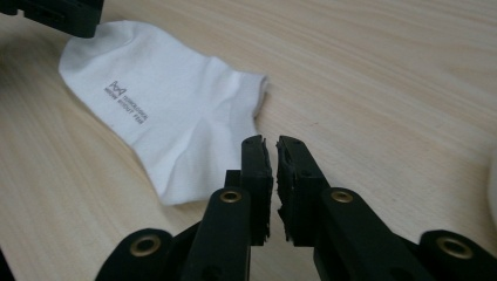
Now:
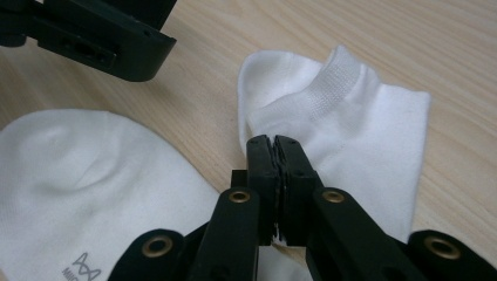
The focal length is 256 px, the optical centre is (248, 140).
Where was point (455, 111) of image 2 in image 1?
[376, 11]
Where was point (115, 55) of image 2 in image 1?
moved
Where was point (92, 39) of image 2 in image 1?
moved
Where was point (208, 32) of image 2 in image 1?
out of view
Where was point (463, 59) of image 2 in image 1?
out of view
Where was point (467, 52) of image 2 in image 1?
out of view
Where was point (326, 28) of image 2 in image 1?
out of view
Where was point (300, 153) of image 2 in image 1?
on the gripper
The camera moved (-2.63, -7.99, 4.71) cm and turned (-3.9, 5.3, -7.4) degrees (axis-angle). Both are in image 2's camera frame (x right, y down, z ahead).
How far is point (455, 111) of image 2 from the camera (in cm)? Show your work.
Match in image 1: (376, 11)
Lens distortion: small
Without the rotation = (376, 11) rotated by (3.9, -5.3, 7.4) degrees = (368, 11)
Shift in y = 11 - 111 = -100 px
Pixels from centre = 11 - 140 = -129 px
Depth = (focal length * move down - pixels from centre * move ahead) / shift = (256 * (-7.99) - (-129) * 4.71) / (-100) = (-2045.44 - (-607.59)) / (-100) = -1437.85 / (-100) = 14.4 cm
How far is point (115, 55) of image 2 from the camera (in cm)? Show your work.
Match in image 1: it moved, so can't triangulate
Depth ~ 8.9 cm
